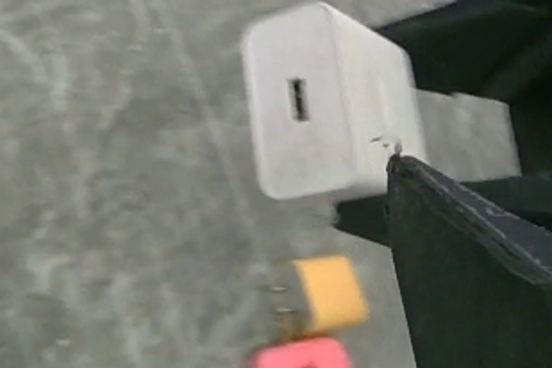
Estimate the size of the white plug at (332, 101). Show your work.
Physical size ≈ 5.6 cm
Endpoints: (318, 2), (346, 198)
Size in the image = √((346 − 318)² + (198 − 2)²) = 198 px
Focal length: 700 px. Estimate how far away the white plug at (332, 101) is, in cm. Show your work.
Depth = focal length × physical size ÷ size in the image = 700 × 5.6 ÷ 198 = 19.8 cm
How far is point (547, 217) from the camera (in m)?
0.185
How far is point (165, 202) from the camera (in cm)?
41.6
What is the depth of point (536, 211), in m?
0.187
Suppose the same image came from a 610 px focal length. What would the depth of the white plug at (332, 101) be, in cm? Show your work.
Depth = focal length × physical size ÷ size in the image = 610 × 5.6 ÷ 198 = 17.3 cm
